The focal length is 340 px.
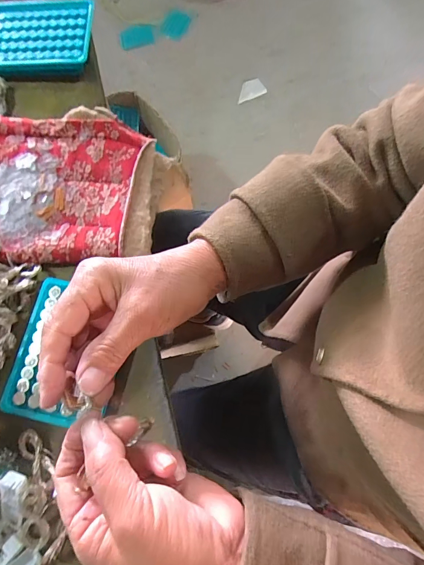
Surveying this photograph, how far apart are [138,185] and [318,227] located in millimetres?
203

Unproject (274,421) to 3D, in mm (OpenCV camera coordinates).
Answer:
(87, 194, 457)

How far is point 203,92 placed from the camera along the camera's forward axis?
1339 millimetres

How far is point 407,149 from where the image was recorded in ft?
0.823

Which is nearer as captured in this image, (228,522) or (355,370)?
(228,522)

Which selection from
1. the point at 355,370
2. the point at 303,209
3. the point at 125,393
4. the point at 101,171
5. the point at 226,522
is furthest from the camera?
the point at 101,171

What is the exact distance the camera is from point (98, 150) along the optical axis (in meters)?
0.375

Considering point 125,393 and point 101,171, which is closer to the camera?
point 125,393

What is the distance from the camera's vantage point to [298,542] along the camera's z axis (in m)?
0.183

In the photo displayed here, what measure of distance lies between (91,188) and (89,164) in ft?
0.087

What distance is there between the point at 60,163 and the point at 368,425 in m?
0.378

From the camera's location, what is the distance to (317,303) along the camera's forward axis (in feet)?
1.185

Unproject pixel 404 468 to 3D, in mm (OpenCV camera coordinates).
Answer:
(104, 100, 174)

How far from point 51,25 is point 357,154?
0.396 m

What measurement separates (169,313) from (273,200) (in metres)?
0.115

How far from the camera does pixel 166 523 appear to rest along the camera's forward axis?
0.527 ft

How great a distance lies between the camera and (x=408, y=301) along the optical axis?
0.197 meters

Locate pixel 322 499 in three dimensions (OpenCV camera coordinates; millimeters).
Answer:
(138, 271, 403)

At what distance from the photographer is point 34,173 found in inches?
14.52

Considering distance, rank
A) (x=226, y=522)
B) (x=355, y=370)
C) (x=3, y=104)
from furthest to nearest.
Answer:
(x=3, y=104), (x=355, y=370), (x=226, y=522)

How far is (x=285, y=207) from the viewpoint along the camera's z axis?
0.829 ft

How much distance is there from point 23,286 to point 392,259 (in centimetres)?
32.3

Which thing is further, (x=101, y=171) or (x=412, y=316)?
(x=101, y=171)
